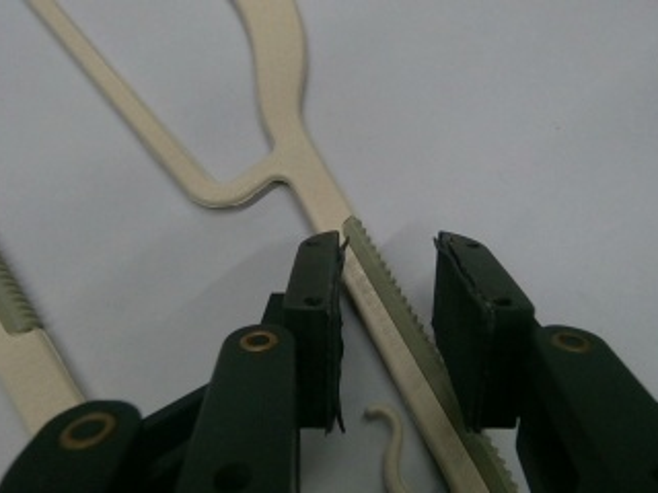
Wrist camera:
Relative to the camera, the spot at pixel x=46, y=296 sits at a depth of 110 mm.
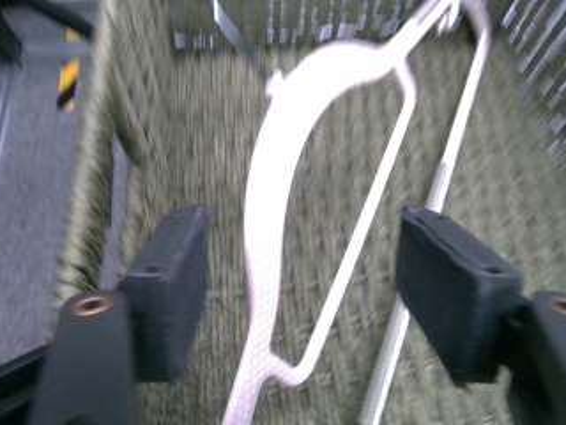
Relative to the camera, the spot at pixel x=490, y=404 sits at a depth of 188 mm.
